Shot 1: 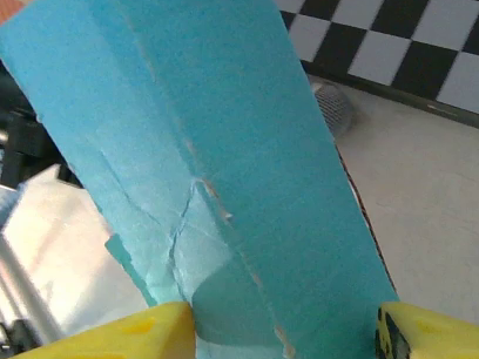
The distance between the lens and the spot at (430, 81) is 32 centimeters.
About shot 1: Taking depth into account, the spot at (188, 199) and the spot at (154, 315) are 2 centimeters apart.
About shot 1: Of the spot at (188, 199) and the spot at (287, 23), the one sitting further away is the spot at (287, 23).
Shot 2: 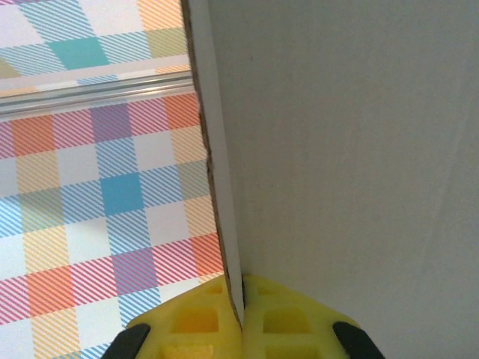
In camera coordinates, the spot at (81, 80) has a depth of 66 centimeters.
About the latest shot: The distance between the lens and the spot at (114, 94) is 70 centimeters.
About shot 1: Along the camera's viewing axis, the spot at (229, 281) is 8 centimeters out.
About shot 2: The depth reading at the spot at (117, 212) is 66 centimeters.
